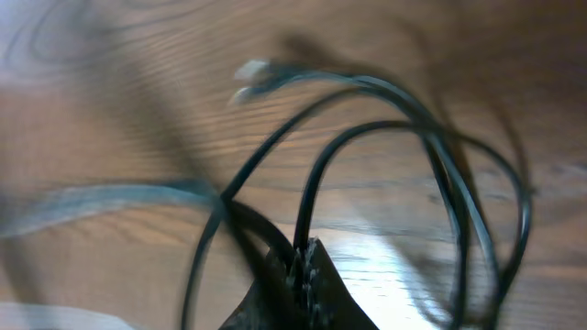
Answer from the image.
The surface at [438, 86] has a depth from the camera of 16.1 centimeters.
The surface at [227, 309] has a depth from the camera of 25.0 centimeters.
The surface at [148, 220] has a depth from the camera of 29.5 centimeters.
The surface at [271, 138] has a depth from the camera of 21.7 centimeters.
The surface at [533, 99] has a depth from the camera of 14.2 centimeters.
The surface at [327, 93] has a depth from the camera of 19.3 centimeters.
